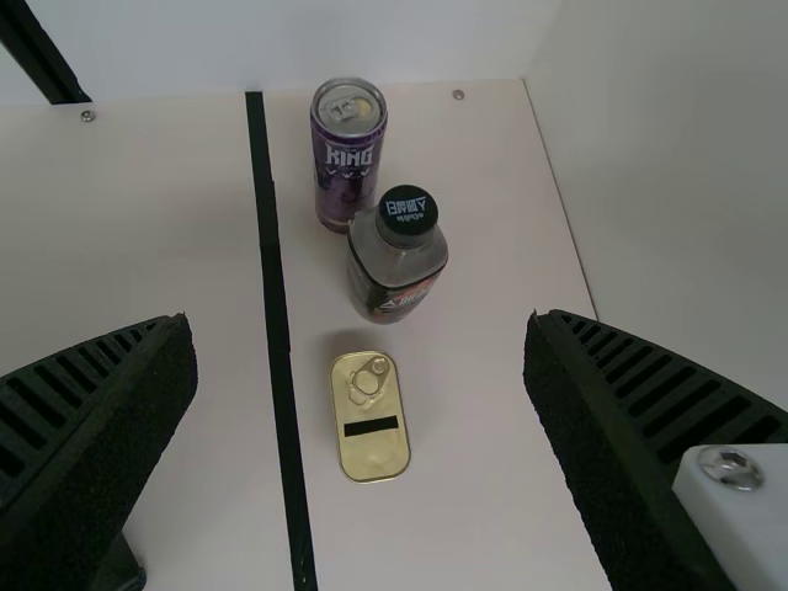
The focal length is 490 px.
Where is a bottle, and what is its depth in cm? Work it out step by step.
Location: (398, 257)
Endpoints: (350, 254), (447, 254)
Size in the image = 447 - 350 = 97 px
Real size ≈ 7.0 cm
Distance from the camera = focal length × real size / size in the image = 490 × 7.0 / 97 = 35.4 cm
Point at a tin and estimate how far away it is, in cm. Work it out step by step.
Location: (373, 446)
Endpoints: (361, 352), (377, 481)
Size in the image = √((377 - 361)² + (481 - 352)²) = 130 px
Real size ≈ 10.0 cm
Distance from the camera = focal length × real size / size in the image = 490 × 10.0 / 130 = 37.7 cm
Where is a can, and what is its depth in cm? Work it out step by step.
Location: (349, 113)
Endpoints: (314, 155), (379, 155)
Size in the image = 379 - 314 = 65 px
Real size ≈ 5.0 cm
Distance from the camera = focal length × real size / size in the image = 490 × 5.0 / 65 = 37.7 cm
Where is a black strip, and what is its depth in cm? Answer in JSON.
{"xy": [297, 511], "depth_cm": 39.5}
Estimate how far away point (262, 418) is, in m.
0.416
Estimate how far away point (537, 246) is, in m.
0.505
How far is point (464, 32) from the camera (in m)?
0.500
